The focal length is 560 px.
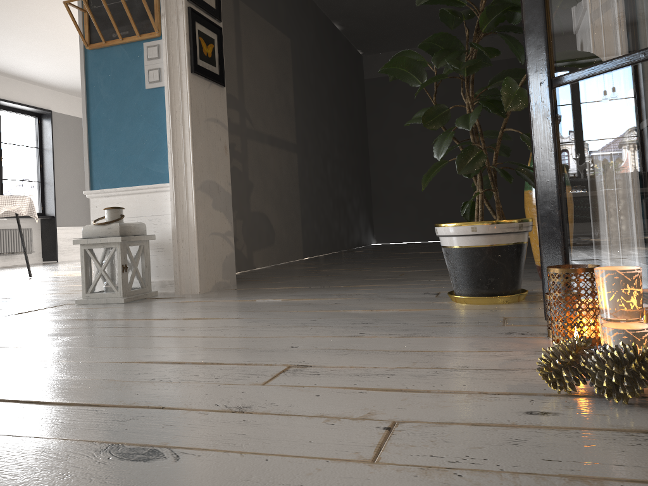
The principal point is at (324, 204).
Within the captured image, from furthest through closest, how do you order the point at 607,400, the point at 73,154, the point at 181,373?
1. the point at 73,154
2. the point at 181,373
3. the point at 607,400

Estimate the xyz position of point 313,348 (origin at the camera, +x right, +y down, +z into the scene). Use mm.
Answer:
(-27, 368, 1427)

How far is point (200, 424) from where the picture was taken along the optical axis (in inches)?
35.6

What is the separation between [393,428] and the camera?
0.84 metres

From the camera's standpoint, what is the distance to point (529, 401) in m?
0.93

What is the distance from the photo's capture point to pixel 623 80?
1.34 m

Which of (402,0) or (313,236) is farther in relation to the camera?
(402,0)

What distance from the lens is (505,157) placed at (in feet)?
27.0

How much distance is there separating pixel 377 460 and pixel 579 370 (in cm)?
40

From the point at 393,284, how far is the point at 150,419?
1.97m

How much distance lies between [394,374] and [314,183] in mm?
5089

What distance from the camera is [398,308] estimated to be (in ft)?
6.59

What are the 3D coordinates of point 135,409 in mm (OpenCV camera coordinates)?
(-339, 369, 1007)

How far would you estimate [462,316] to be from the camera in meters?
1.79

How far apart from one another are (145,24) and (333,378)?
257 cm

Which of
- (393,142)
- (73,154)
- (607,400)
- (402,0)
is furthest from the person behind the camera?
(73,154)

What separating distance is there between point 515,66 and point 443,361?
7.80m

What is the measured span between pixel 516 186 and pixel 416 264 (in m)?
4.72

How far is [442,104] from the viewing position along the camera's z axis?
85.0 inches

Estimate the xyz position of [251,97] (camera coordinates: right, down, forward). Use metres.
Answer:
(-0.62, -0.92, 4.78)

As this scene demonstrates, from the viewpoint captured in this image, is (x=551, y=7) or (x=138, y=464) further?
(x=551, y=7)

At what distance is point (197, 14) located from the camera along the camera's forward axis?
10.1ft

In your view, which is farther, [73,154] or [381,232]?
[73,154]
